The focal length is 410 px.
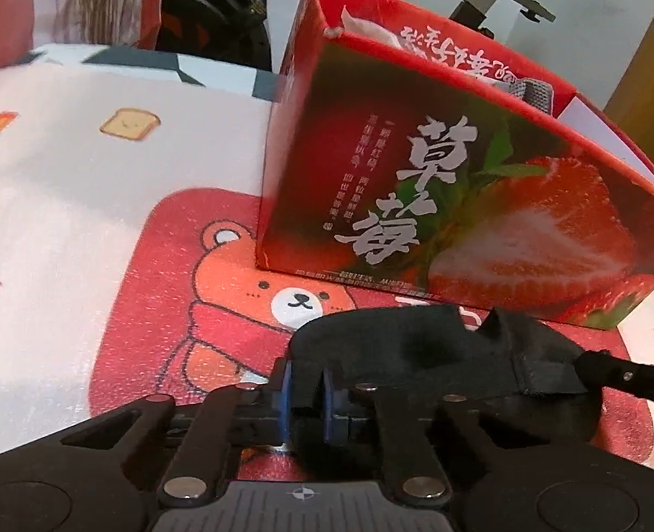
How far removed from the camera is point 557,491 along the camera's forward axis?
53mm

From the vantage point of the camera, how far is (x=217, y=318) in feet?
0.62

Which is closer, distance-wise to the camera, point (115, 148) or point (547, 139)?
point (547, 139)

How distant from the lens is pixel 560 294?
9.48 inches

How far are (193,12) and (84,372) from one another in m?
0.84

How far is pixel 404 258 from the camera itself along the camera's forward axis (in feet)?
0.69

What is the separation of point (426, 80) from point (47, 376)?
196 mm

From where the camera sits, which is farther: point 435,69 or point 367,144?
point 367,144

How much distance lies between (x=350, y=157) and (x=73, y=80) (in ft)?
1.00

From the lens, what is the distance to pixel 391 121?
154mm

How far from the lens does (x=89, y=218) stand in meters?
0.20

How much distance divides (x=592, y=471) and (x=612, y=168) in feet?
0.57

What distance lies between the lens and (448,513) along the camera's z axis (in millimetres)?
55

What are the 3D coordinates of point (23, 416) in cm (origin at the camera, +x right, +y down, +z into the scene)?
(-12.3, 6.1, 12.2)

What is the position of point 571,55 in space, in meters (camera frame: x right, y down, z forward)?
(0.581, -0.492, 0.727)

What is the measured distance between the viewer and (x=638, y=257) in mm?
217

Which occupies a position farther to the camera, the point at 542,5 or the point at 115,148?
the point at 542,5

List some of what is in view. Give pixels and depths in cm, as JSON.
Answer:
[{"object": "red strawberry box", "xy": [475, 189], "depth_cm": 17.8}, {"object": "white printed sheet", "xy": [14, 209], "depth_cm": 18.4}, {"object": "red bear mat", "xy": [183, 253], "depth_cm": 20.7}, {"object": "black soft cloth", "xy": [420, 346], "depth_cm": 18.8}]
